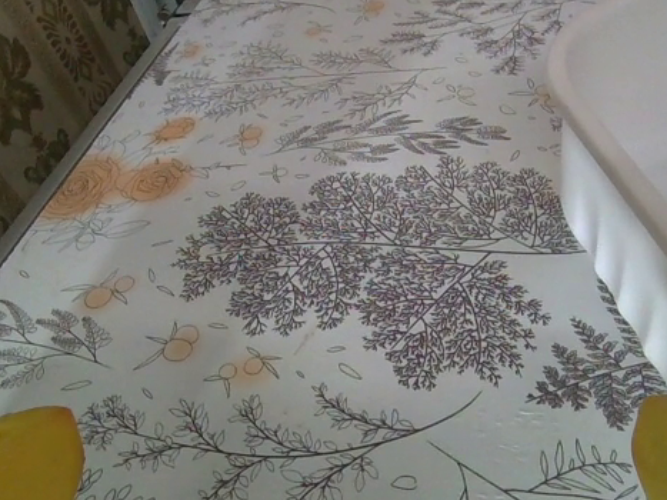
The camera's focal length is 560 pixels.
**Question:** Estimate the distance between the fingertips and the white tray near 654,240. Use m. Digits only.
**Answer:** 0.072

